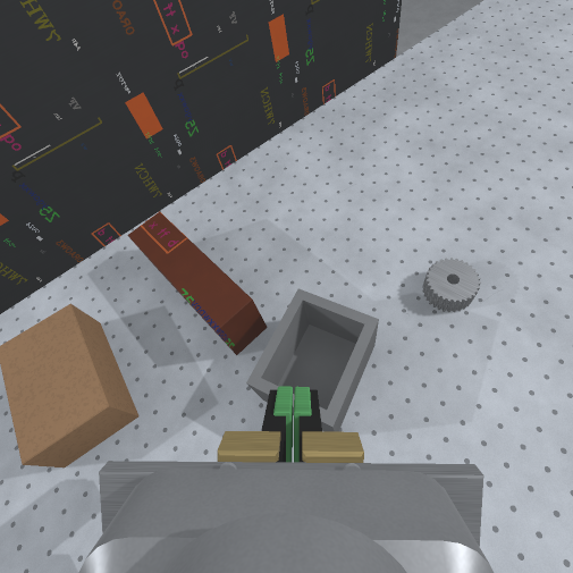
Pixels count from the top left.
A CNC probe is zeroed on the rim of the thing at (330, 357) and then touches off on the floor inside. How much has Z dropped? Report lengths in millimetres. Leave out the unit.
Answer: 48
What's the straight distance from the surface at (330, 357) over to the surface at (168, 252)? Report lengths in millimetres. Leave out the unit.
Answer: 171
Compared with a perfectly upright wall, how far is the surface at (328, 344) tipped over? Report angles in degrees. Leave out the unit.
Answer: 90
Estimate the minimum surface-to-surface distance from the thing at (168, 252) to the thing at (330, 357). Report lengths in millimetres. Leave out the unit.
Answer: 29
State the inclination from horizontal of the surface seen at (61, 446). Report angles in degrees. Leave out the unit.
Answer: 89
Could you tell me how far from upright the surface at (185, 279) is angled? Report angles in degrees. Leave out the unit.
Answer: 90
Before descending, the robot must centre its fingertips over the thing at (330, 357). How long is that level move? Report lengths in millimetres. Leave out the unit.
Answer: 58
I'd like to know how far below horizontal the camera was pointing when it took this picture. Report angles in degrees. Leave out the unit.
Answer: 59
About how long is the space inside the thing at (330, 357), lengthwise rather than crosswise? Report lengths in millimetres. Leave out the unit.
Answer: 67
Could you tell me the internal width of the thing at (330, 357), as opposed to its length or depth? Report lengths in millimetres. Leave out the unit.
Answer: 51
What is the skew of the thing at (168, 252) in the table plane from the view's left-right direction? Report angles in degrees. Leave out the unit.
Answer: 47
